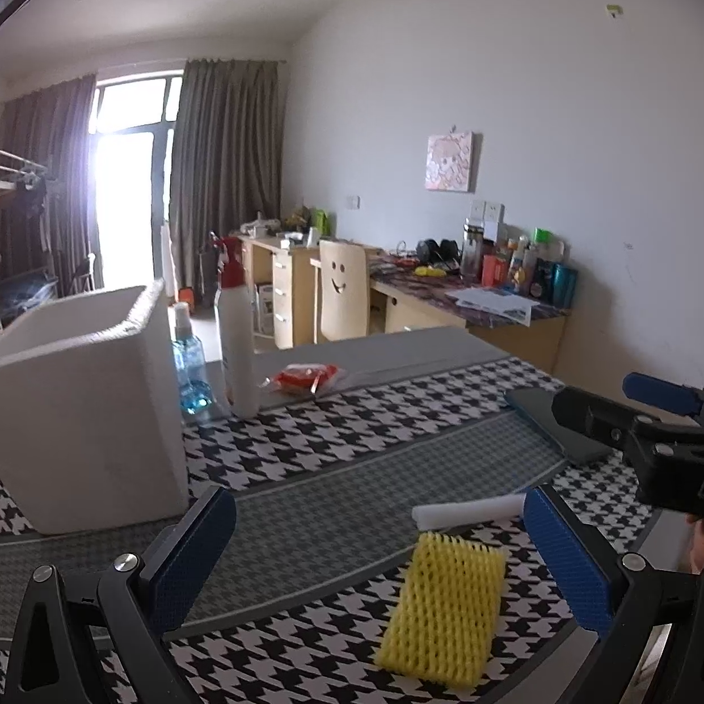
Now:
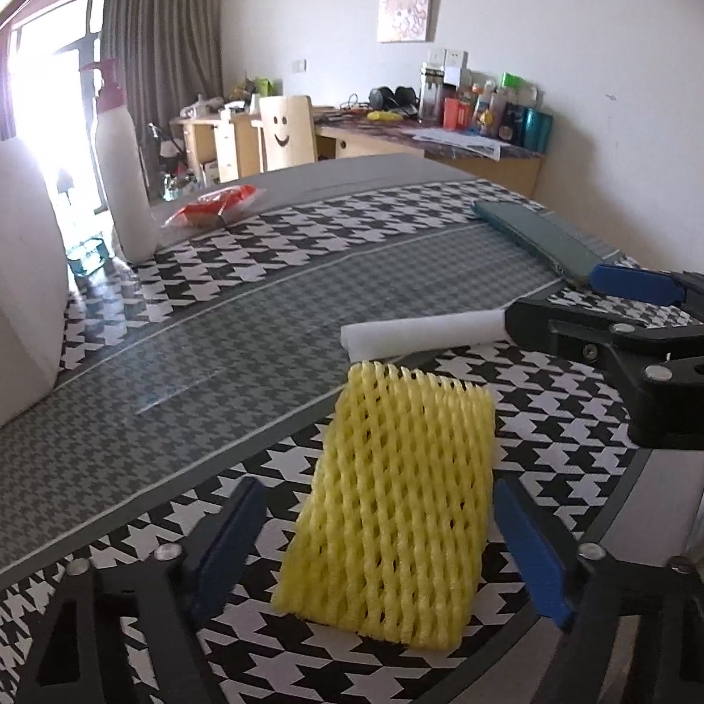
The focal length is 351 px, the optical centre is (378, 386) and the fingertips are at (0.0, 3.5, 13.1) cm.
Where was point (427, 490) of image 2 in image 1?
[463, 606]
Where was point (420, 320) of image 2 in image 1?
[463, 504]
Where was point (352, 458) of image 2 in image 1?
[422, 587]
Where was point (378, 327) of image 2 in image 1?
[436, 508]
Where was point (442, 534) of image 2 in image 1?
[470, 628]
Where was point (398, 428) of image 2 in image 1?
[449, 572]
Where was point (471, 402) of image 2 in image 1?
[491, 558]
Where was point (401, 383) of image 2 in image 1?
[451, 546]
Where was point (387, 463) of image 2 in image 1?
[442, 591]
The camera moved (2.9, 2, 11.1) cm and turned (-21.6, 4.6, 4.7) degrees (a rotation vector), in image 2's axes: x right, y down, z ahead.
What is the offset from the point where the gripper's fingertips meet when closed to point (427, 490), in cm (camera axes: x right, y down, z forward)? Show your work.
In image 1: (463, 606)
Lens distortion: too large to triangulate
Depth by eye ≈ 12.0 cm
Right of the camera = (x − centre x) × depth / focal length = (427 − 378) × 12.0 / 351 = 1.7 cm
Down from the camera = (y − centre y) × depth / focal length = (490 − 386) × 12.0 / 351 = 3.6 cm
From the fingertips = (right, down, depth) − fingertips = (1.7, 3.6, 12.0) − (0.0, 3.5, 13.1) = (1.7, 0.1, -1.1) cm
Between the fingers? yes
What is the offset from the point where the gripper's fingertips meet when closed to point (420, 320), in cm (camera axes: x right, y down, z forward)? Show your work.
In image 1: (463, 504)
Lens distortion: too large to triangulate
Depth by eye ≈ 18.7 cm
Right of the camera = (x − centre x) × depth / focal length = (420 − 378) × 18.7 / 351 = 2.2 cm
Down from the camera = (y − centre y) × depth / focal length = (320 − 386) × 18.7 / 351 = -3.5 cm
From the fingertips = (right, down, depth) − fingertips = (2.2, -3.5, 18.7) − (0.0, 3.5, 13.1) = (2.2, -7.0, 5.6) cm
Between the fingers? no
